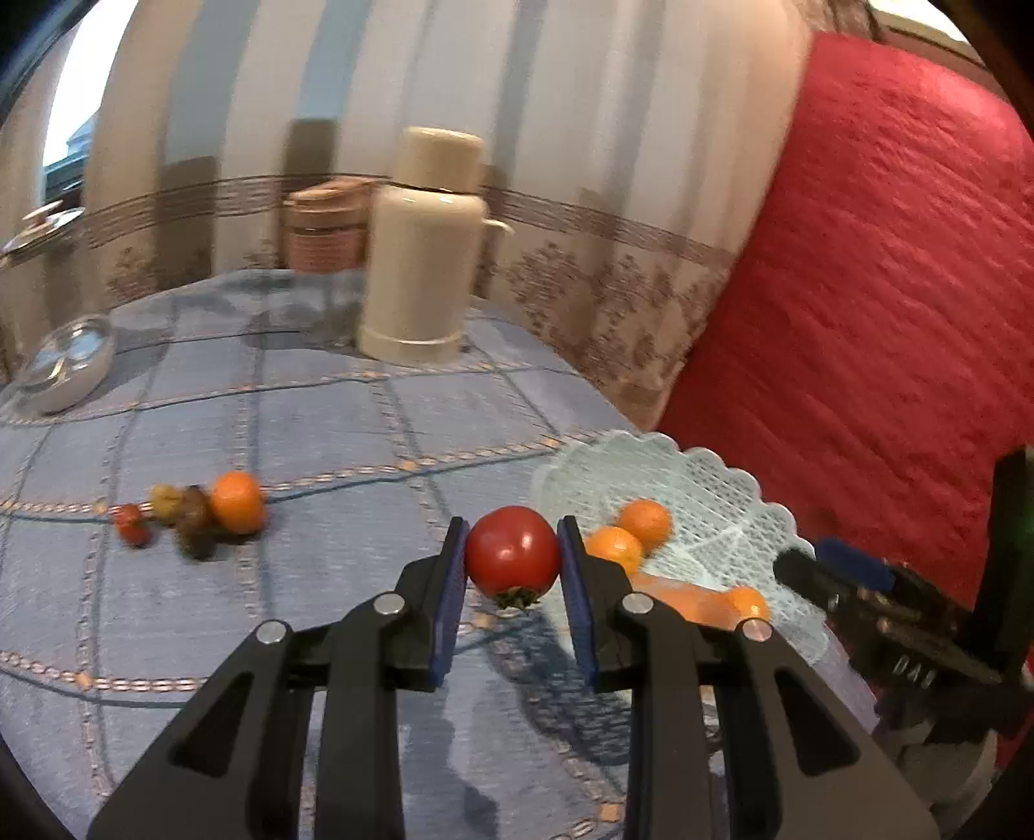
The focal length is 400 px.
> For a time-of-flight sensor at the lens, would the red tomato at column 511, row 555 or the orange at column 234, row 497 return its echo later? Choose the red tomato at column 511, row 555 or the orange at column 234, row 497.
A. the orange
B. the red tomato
A
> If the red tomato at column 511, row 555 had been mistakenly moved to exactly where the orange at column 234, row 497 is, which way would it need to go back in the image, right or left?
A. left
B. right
B
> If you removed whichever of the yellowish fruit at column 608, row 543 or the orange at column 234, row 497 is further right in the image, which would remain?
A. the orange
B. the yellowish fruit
A
